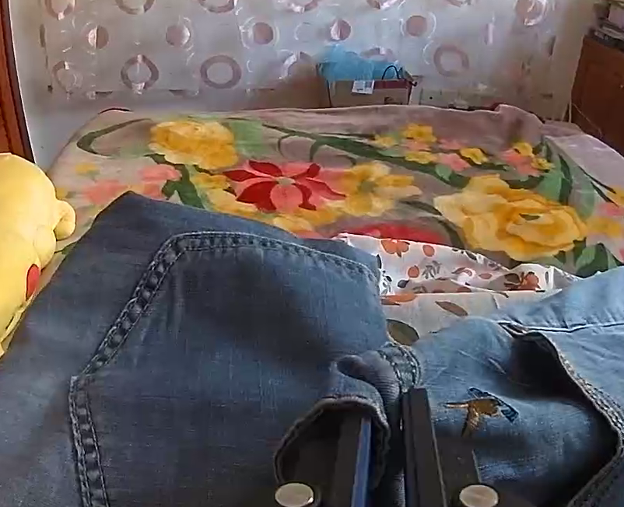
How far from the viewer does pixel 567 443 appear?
12.6cm

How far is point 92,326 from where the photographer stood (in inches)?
7.32

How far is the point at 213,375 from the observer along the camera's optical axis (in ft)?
0.546

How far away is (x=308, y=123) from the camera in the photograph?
1116mm

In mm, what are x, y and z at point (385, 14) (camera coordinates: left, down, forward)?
(-250, -920, 1669)

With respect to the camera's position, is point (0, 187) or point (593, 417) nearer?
point (593, 417)

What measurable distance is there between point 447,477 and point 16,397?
0.162 meters

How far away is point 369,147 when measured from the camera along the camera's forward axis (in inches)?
39.98

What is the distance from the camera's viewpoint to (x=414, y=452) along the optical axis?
0.085m

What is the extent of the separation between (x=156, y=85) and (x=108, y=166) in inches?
39.90

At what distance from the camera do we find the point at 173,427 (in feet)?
0.486

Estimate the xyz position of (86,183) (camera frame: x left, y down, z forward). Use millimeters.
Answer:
(404, -128, 786)

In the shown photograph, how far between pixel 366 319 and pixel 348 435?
0.106 meters

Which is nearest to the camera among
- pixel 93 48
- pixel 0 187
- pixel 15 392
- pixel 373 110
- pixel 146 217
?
pixel 15 392

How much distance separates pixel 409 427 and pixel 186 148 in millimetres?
925

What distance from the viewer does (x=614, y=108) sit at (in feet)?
5.380

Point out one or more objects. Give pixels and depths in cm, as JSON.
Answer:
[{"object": "floral blanket", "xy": [478, 201], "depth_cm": 86.5}]

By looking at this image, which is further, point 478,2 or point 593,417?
point 478,2
